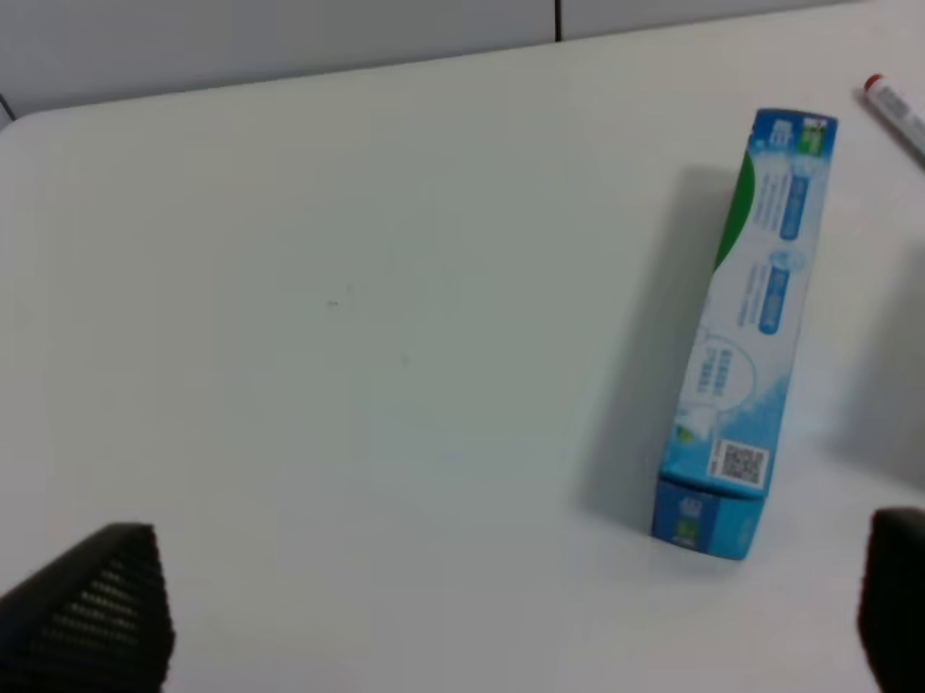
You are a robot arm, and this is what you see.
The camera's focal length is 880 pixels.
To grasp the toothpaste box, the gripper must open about 4.0 centimeters.
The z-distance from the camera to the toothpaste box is 37.9 centimeters.
